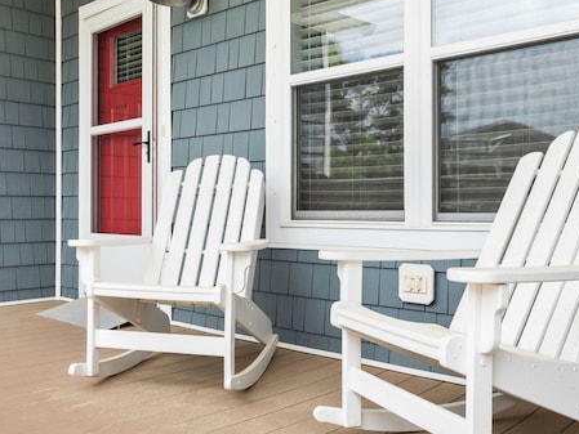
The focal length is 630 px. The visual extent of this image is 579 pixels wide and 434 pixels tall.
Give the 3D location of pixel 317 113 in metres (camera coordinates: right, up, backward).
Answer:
(0.14, 0.52, -3.21)

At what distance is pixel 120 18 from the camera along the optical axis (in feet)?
14.4

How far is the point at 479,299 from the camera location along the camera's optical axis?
1413mm

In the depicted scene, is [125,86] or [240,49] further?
[125,86]

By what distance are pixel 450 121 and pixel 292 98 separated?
88 cm

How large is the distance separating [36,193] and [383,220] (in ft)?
10.2

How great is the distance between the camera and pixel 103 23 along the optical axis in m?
4.54

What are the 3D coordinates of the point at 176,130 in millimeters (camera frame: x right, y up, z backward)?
(-712, 542, -3929)

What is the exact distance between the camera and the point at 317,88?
3.20m

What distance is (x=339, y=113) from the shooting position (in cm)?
313

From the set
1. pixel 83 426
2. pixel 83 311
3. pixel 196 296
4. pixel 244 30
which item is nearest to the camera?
pixel 83 426

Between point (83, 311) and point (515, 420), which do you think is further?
point (83, 311)

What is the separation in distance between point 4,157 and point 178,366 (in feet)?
8.86

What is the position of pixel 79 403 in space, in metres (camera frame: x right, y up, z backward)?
(-0.78, -0.69, -2.28)

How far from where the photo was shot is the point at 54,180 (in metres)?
4.97

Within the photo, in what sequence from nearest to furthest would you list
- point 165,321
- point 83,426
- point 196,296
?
point 83,426
point 196,296
point 165,321

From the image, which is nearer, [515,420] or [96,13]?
[515,420]

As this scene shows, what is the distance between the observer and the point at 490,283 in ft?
4.50

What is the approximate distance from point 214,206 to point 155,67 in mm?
1502

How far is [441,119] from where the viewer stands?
2.77m

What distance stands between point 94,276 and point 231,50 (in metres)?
1.63

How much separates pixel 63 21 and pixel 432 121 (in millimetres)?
3391

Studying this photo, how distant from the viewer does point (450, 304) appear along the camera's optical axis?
8.87 feet
